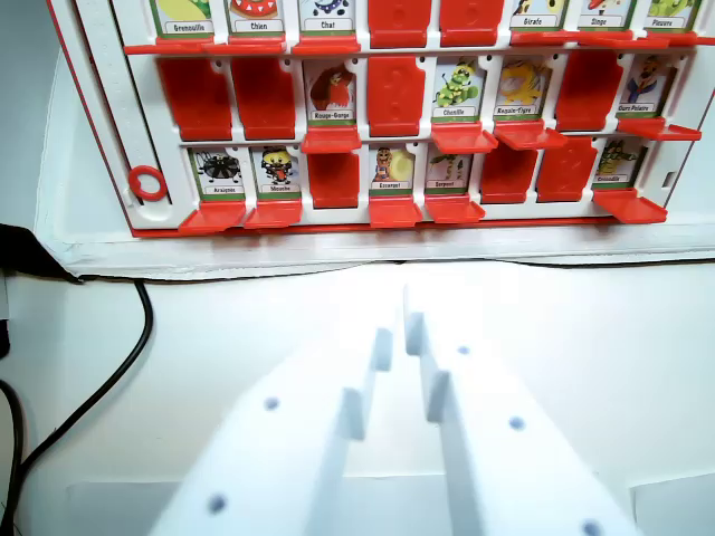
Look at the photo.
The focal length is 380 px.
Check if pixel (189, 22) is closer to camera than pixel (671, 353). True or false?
true
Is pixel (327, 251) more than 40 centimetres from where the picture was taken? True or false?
false
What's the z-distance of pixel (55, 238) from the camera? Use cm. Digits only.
23.7
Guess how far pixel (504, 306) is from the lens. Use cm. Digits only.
24.2
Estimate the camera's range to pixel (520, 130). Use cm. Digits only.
19.4
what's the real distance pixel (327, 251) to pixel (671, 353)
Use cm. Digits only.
22.0
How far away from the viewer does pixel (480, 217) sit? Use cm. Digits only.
20.8
